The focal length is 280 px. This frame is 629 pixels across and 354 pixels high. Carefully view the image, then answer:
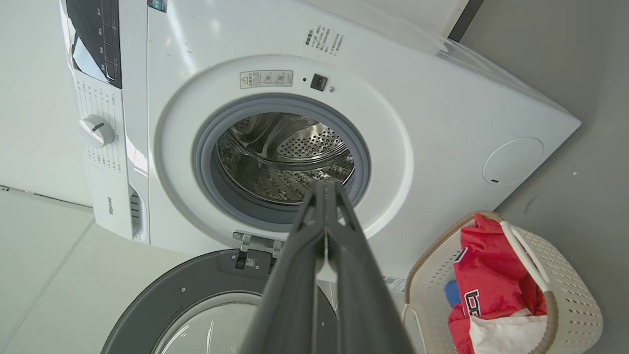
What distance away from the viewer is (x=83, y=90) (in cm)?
44.1

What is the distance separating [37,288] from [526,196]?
4.281ft

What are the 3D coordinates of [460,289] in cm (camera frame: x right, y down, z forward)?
(26.1, 20.1, 48.7)

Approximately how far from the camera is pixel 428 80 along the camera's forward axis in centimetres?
40.5

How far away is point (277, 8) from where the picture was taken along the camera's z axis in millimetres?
348

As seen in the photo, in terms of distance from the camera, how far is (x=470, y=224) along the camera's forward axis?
0.497 metres

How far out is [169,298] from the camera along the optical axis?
550 mm

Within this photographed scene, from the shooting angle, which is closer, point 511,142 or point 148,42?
point 148,42

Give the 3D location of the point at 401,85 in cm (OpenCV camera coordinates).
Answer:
(13.0, -13.8, 40.9)

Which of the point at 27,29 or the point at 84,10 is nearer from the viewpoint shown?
the point at 84,10

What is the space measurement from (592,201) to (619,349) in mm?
222

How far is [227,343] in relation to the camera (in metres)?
0.545

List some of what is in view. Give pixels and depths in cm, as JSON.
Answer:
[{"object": "door", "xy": [149, 312], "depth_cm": 53.2}]

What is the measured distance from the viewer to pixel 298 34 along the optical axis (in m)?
0.367

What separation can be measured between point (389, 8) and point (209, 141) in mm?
718

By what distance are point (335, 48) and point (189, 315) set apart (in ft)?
1.812

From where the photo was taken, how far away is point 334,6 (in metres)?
0.403

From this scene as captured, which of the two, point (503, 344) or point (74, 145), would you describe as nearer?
point (503, 344)
